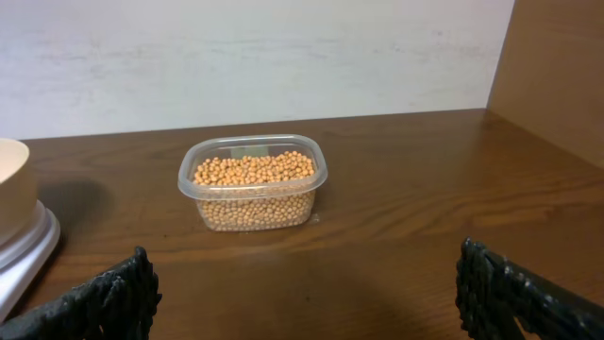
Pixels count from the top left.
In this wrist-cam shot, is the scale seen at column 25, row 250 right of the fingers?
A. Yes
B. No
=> B
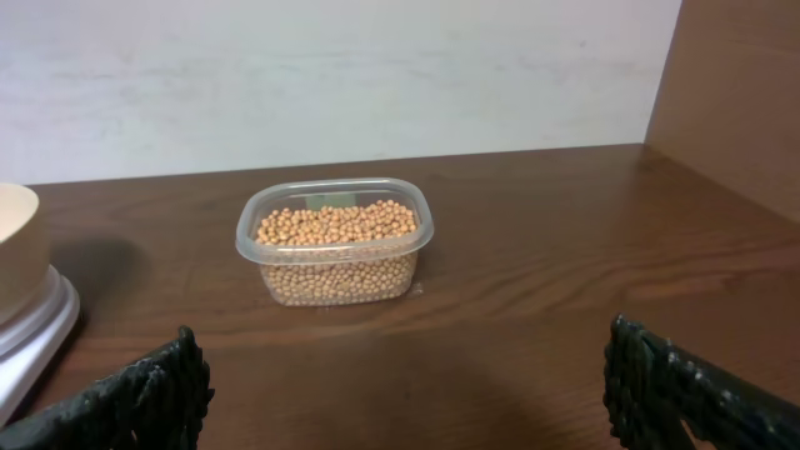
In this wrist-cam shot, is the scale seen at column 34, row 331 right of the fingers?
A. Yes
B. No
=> B
